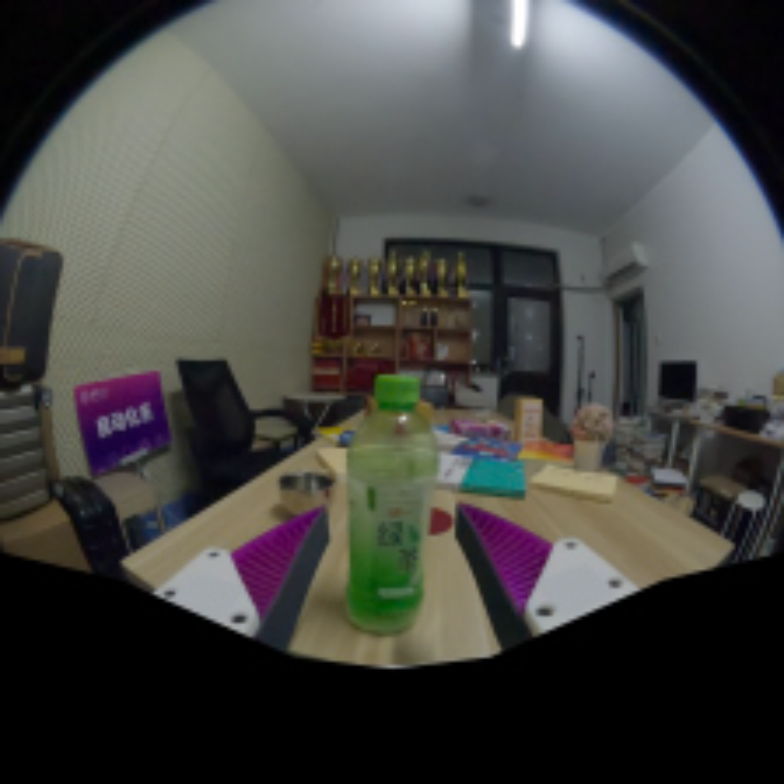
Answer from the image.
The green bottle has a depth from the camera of 18.0 cm.
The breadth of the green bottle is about 4.9 cm.
